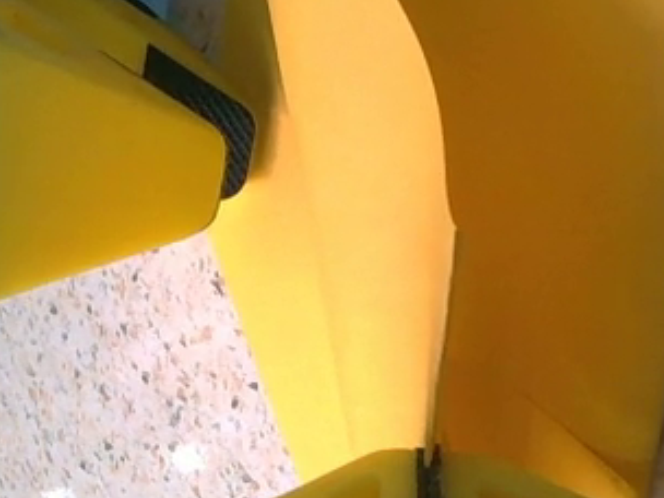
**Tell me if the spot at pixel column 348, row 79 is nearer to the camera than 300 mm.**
yes

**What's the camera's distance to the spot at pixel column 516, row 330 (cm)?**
around 10.9 cm

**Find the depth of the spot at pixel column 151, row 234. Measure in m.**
around 0.117 m

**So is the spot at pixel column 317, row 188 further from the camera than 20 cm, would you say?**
no

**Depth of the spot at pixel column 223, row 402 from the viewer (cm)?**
around 17.0 cm

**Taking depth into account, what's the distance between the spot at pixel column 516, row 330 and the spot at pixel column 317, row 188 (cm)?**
around 3.7 cm

